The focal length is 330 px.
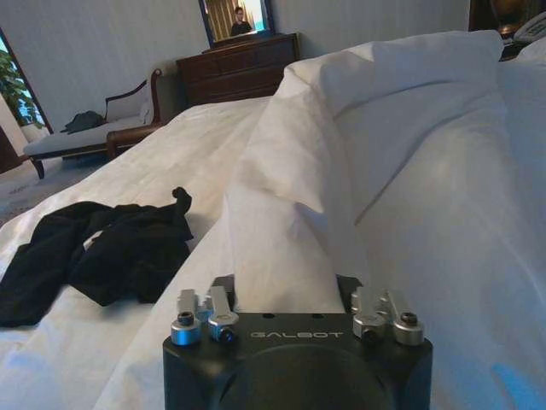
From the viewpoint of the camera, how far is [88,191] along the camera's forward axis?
0.90 meters

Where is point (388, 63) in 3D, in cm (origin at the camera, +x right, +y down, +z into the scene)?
(20.2, -24.4, 56.0)

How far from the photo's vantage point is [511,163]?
1.391ft

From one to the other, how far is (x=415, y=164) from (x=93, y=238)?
51.0cm

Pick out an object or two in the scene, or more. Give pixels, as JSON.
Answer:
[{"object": "duvet ridge", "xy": [291, 231]}]

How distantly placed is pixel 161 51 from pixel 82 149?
1313mm

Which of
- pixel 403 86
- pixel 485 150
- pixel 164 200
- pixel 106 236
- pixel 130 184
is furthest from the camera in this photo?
pixel 130 184

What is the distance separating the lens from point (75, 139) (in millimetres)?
3418

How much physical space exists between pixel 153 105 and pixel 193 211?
2744mm

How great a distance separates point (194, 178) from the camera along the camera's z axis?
2.734ft

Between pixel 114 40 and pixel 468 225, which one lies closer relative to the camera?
pixel 468 225

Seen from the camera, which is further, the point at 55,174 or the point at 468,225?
the point at 55,174

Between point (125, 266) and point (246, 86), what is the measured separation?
2904 mm

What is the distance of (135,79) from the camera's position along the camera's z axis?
3.69m

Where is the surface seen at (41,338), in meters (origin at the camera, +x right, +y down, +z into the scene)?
(-0.295, 0.169, 0.430)

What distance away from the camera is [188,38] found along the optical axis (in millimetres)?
3411

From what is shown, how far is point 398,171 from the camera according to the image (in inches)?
18.16

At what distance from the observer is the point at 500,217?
0.34m
